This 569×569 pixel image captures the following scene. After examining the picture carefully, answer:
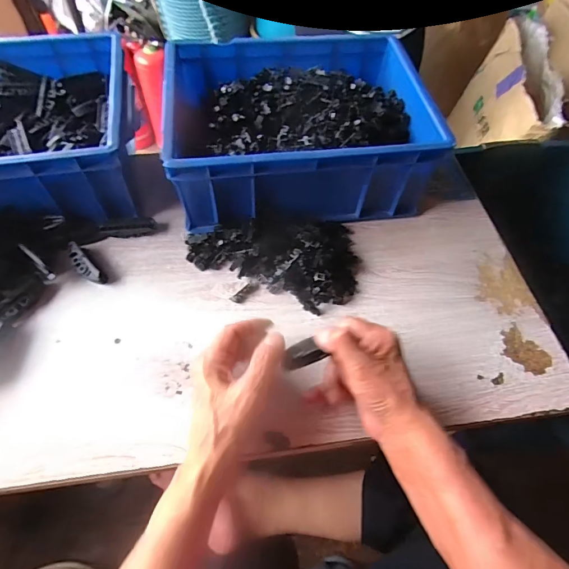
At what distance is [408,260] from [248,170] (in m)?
0.24

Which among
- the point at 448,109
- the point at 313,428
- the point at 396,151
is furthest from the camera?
the point at 448,109

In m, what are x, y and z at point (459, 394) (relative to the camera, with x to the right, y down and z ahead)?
(0.189, 0.119, 0.415)

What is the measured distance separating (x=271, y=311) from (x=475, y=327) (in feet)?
0.81

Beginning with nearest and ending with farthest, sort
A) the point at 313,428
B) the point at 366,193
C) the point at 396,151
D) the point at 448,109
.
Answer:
the point at 313,428 → the point at 396,151 → the point at 366,193 → the point at 448,109

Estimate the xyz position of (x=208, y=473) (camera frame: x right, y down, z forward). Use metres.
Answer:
(-0.061, 0.150, 0.307)

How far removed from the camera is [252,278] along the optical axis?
0.48 m

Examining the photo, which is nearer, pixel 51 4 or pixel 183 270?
pixel 183 270

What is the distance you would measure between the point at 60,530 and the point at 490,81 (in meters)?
1.73

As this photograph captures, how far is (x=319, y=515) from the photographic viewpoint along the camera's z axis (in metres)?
0.51

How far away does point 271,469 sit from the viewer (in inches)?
20.54

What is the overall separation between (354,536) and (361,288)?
327 millimetres

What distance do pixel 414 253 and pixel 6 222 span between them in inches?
20.24

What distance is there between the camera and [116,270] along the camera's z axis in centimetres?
48.9

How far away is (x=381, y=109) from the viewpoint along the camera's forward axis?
0.52 meters

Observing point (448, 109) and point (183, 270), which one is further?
point (448, 109)

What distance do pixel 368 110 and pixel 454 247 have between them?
21.8 cm

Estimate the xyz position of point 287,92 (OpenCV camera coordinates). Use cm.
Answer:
(0.4, -27.5, 55.3)

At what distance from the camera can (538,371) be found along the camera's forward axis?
43.5 cm

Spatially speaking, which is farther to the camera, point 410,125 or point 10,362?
point 410,125

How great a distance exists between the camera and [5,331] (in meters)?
0.43

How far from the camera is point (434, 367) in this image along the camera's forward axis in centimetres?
43.2

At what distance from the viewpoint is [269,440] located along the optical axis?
385 mm
